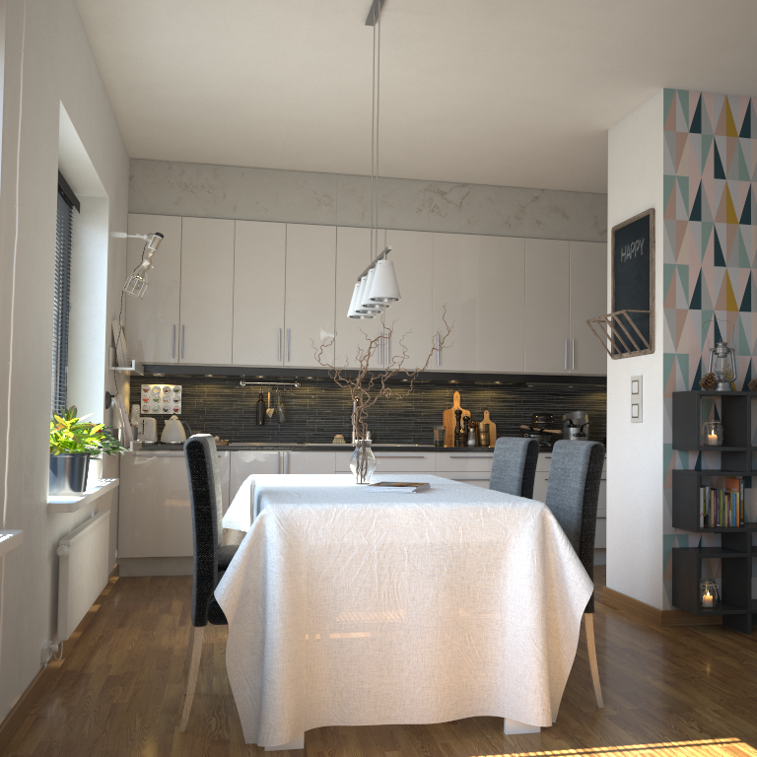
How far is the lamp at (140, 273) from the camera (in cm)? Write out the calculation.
Edges: (145, 234), (141, 297)
Actual size ≈ 36.7 cm
Size in the image = √((145 − 141)² + (297 − 234)²) = 63 px
Focal length ≈ 870 px
Depth = focal length × actual size ÷ size in the image = 870 × 36.7 ÷ 63 = 506.8 cm
